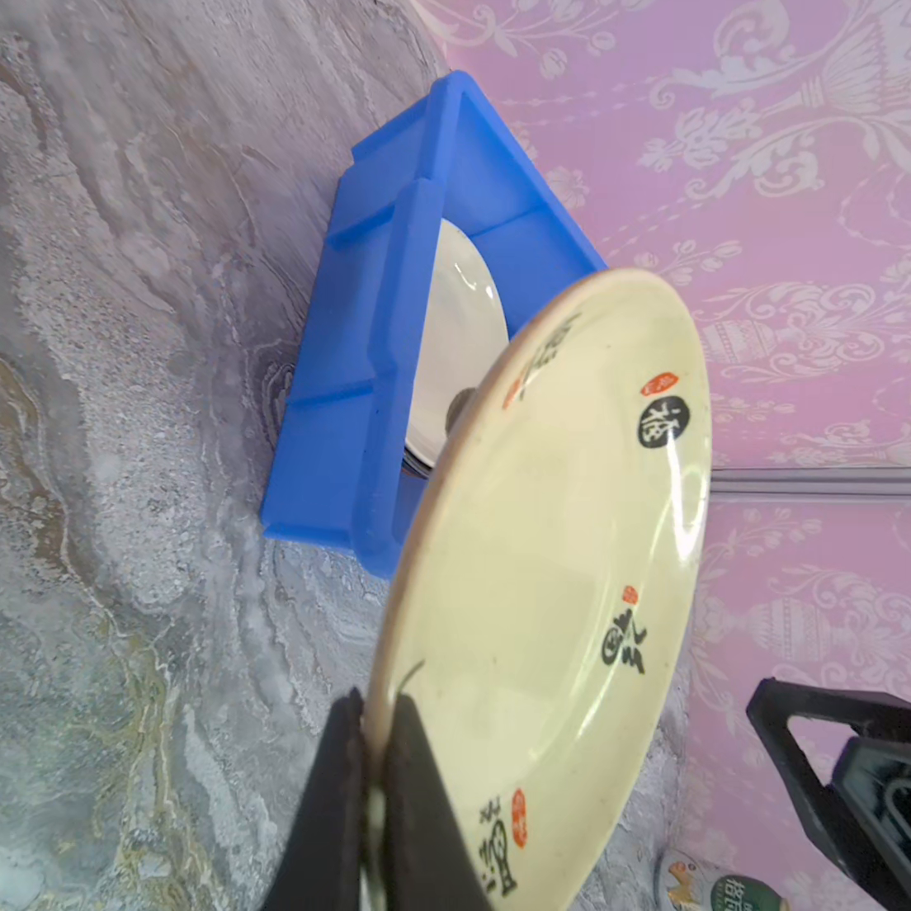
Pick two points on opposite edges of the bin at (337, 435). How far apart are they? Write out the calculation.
Physical size ≈ 24.6 cm
Edge pixels: (261, 521), (521, 149)
Size in pixels = sqrt((521 - 261)^2 + (521 - 149)^2) = 454 px
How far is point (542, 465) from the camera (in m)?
0.132
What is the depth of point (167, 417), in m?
0.255
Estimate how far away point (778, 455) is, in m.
0.830
